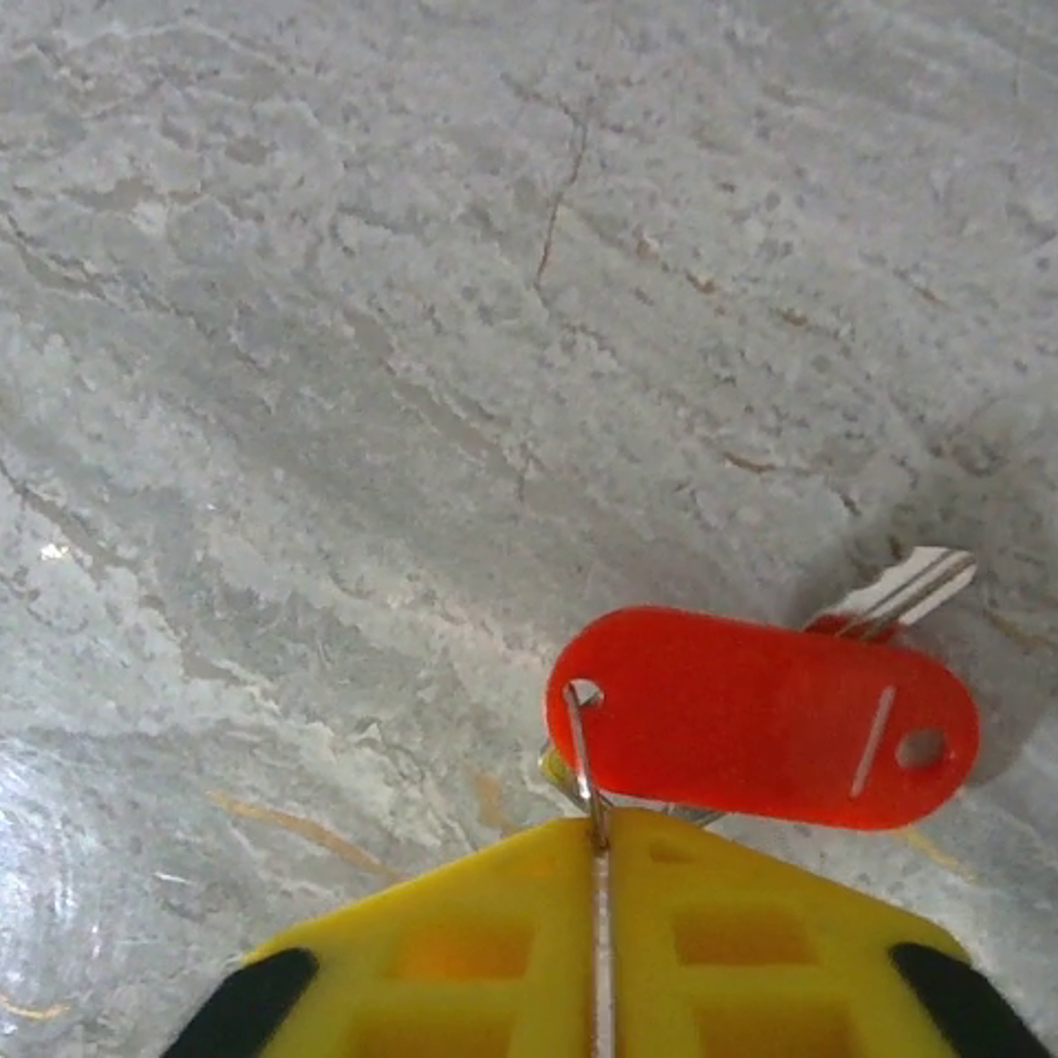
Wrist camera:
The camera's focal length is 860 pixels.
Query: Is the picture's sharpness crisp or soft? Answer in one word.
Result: Soft
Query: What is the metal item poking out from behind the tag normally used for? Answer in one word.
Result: Unlocking
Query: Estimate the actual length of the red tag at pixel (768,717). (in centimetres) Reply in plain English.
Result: It comes to about 4.7 cm.
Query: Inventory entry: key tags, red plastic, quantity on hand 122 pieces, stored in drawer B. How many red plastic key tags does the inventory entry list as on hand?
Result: 122 pieces
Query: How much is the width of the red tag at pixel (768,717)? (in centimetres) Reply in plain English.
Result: roughly 2.0 cm
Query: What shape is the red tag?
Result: It is a long oval with rounded ends.
